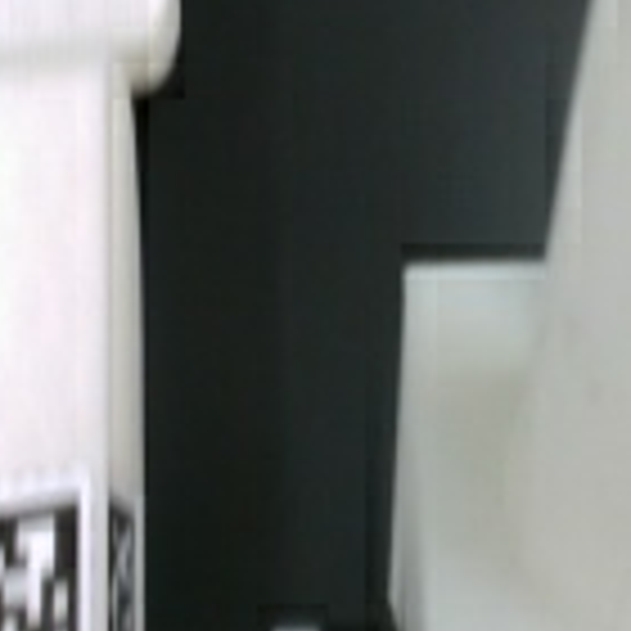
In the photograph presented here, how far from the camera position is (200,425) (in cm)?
18.0

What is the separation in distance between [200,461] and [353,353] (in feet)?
0.134

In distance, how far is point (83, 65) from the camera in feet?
0.538

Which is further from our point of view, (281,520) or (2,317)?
(281,520)

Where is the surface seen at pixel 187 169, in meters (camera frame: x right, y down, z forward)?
(-0.034, -0.022, 0.190)

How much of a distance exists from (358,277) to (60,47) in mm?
77

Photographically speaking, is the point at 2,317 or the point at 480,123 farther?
the point at 480,123

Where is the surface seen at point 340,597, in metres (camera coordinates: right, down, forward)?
(0.006, 0.039, 0.173)

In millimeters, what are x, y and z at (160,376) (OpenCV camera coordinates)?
(-39, 9, 182)

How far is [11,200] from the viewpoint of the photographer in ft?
0.520

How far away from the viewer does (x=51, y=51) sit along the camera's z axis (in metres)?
0.167

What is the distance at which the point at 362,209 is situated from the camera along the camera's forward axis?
188mm

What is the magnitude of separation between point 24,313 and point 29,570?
30 mm

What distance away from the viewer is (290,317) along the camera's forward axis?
0.184 metres

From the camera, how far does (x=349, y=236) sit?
0.187 m

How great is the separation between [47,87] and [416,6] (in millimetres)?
95

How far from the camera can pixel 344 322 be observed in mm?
183

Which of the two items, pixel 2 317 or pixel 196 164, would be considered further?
pixel 196 164

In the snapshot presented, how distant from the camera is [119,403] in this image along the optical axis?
0.161 metres

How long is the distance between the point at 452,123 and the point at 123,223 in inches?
3.38

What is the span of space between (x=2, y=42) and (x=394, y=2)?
0.098m
